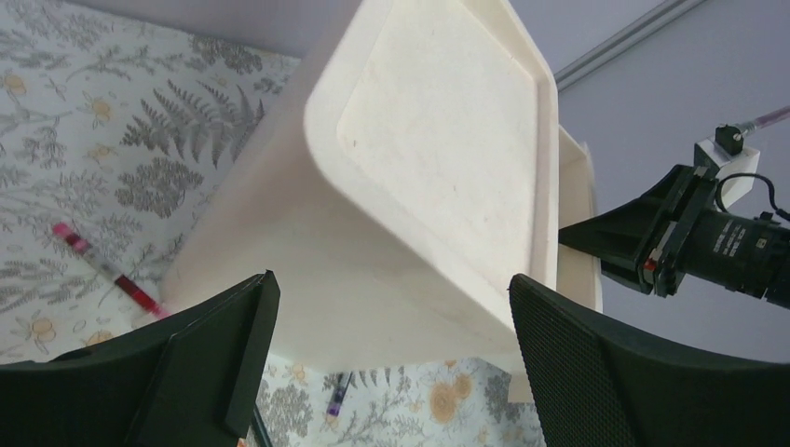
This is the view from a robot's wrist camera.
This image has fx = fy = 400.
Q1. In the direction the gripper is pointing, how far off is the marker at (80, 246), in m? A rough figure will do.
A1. Around 0.11 m

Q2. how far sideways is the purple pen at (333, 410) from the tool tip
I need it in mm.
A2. 62 mm to the left

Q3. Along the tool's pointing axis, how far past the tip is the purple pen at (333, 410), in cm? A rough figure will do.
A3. Around 4 cm

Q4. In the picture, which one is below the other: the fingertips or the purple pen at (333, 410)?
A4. The purple pen at (333, 410)

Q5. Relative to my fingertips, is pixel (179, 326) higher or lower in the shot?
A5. Lower

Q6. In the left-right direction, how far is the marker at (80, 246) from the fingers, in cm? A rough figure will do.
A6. 25 cm to the left

